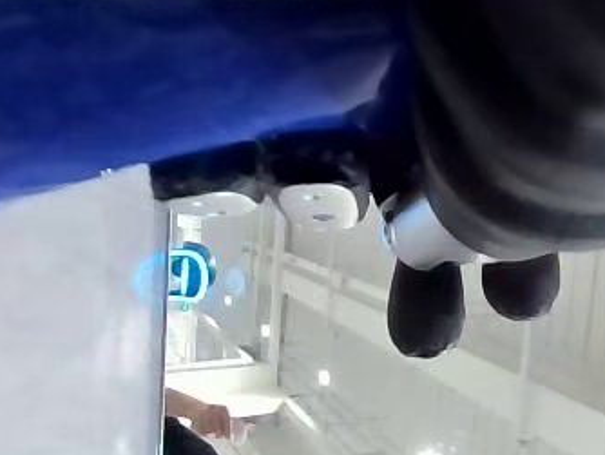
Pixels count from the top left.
<question>What's the depth to pixel (160, 368) (metres)? A rough figure will do. Tell me briefly.</question>
<answer>Depth: 0.47 metres.</answer>
<question>Which one is closer up, pixel (582, 131) or pixel (317, 133)? Answer in a sentence.</question>
<answer>Pixel (582, 131) is the nearer one.</answer>
<question>Can you tell me which is farther away, pixel (460, 245) or pixel (73, 196)? Tell me briefly.</question>
<answer>Probably pixel (73, 196).</answer>
<question>What's the distance from my viewpoint to pixel (455, 251) (metres)? A rough figure will do. Tell me briefly.</question>
<answer>Somewhere near 0.11 metres.</answer>
